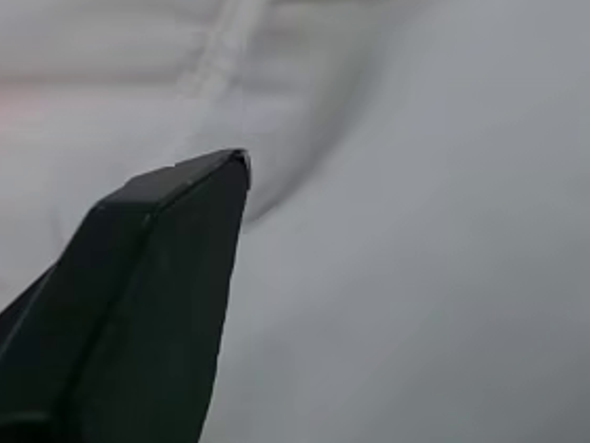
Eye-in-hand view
Q: What's the depth of point x=513, y=408 in this frame?
[a] 151 mm
[b] 272 mm
A: [a]
Q: Need depth of point x=190, y=81 from the camera.
[a] 121 mm
[b] 198 mm
[c] 74 mm
[d] 45 mm
A: [b]
Q: How far is point x=329, y=384 from point x=513, y=408?
[a] 81 mm
[b] 52 mm
[c] 125 mm
[d] 34 mm
A: [d]
Q: How far away does point x=321, y=384 sit from the point where this was shot?
[a] 540 mm
[b] 86 mm
[c] 159 mm
[d] 293 mm
A: [c]
Q: Distance of point x=321, y=384 relative to point x=76, y=317?
[a] 48 mm
[b] 94 mm
[c] 24 mm
A: [b]
Q: If you stretched a string from point x=584, y=344 straight to point x=414, y=366, how long would it be?
[a] 52 mm
[b] 33 mm
A: [b]
Q: Verify: point x=414, y=366 has smaller depth from the camera than point x=76, y=317.
[a] Yes
[b] No
A: [b]
